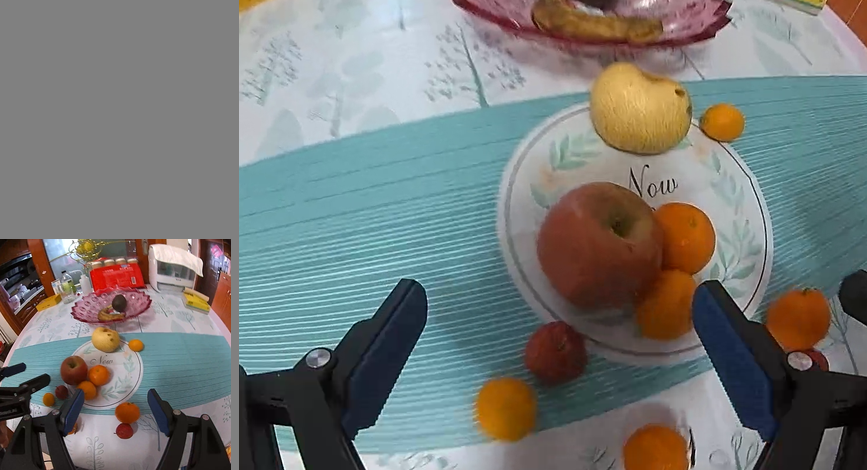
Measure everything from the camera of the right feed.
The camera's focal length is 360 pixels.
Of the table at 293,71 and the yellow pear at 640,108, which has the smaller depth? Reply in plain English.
Weighing the table at 293,71 against the yellow pear at 640,108 for camera distance, the nearer is the yellow pear.
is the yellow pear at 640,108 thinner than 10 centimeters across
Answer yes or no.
Yes
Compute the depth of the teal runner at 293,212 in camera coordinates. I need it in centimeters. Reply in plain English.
The depth of the teal runner at 293,212 is 21.6 centimeters.
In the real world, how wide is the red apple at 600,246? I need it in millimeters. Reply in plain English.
To fit around the red apple at 600,246, the fingers should spread 66 millimeters.
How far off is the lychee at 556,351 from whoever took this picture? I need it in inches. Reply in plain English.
From where the picture was taken, the lychee at 556,351 is about 6.5 inches away.
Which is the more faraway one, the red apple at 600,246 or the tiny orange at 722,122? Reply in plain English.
Of the red apple at 600,246 and the tiny orange at 722,122, the more remote from the camera is the tiny orange.
